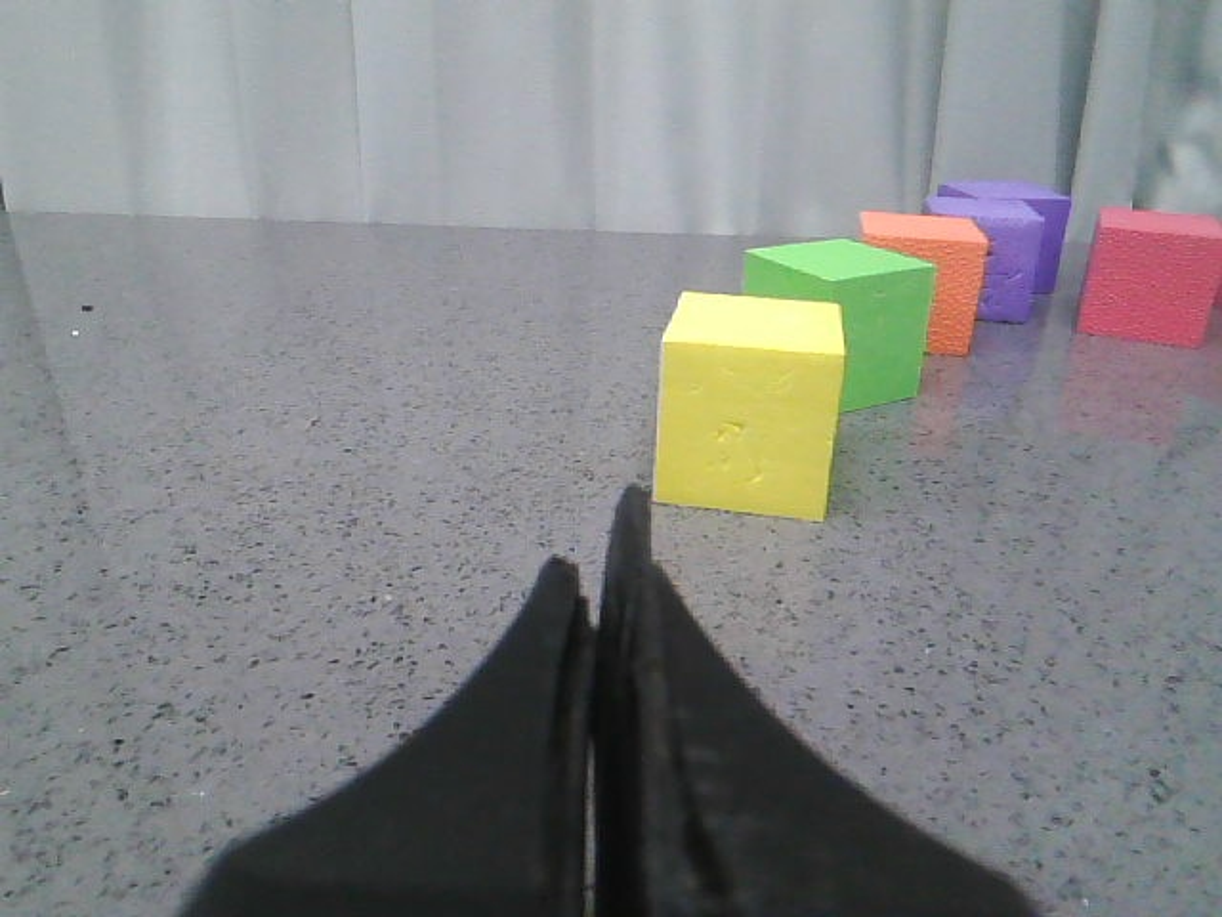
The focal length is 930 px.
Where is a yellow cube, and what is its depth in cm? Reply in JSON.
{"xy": [753, 367], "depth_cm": 30.7}
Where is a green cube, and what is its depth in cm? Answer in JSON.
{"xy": [881, 287], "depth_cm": 39.8}
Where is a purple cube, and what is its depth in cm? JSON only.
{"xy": [1041, 199], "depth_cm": 58.0}
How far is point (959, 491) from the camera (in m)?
0.349
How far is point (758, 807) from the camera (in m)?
0.068
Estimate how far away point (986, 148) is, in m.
0.712
